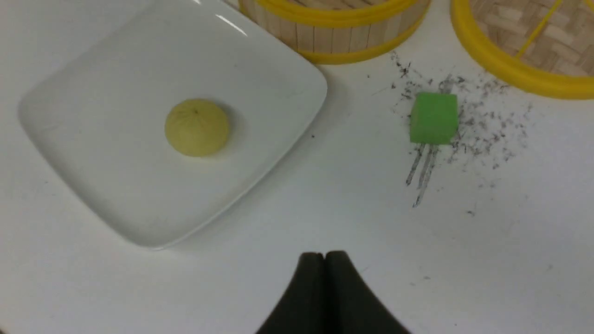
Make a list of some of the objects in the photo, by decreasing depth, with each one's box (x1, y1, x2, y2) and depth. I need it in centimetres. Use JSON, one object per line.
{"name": "yellow round object", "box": [299, 6, 429, 64], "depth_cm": 43.7}
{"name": "white square plate", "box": [19, 0, 327, 249], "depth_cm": 41.8}
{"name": "yellow round object", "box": [451, 0, 594, 99], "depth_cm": 41.4}
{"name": "bamboo steamer basket", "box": [451, 0, 594, 99], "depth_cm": 41.2}
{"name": "bamboo steamer basket", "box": [239, 0, 430, 64], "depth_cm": 40.2}
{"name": "green block", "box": [410, 93, 458, 145], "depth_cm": 37.2}
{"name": "yellow round object", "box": [165, 99, 229, 157], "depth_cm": 36.5}

